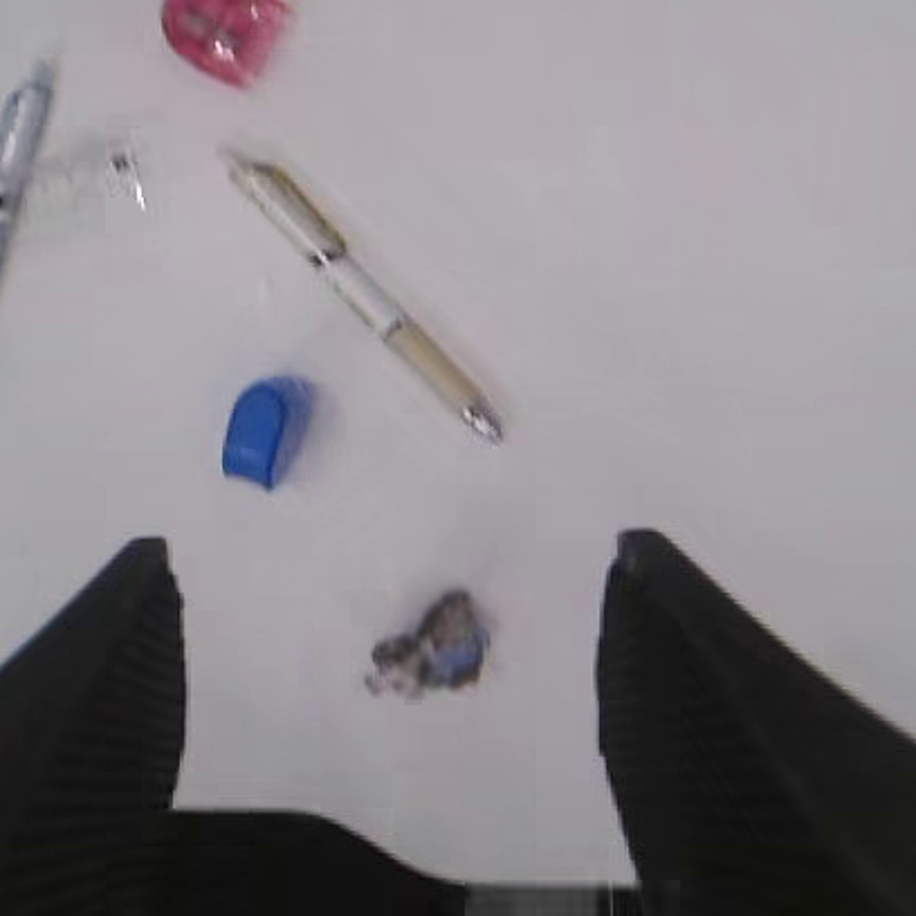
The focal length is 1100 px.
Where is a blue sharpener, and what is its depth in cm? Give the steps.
Pixel: (270, 411)
Edges: (248, 480), (283, 378)
Size in the image = sqrt((283 - 248)^2 + (480 - 378)^2) = 108 px
True size: about 3.6 cm
Distance from the camera = focal length * true size / size in the image = 1100 * 3.6 / 108 = 36.7 cm
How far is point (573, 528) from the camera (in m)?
0.376
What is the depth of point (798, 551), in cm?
36.3
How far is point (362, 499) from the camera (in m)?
0.390
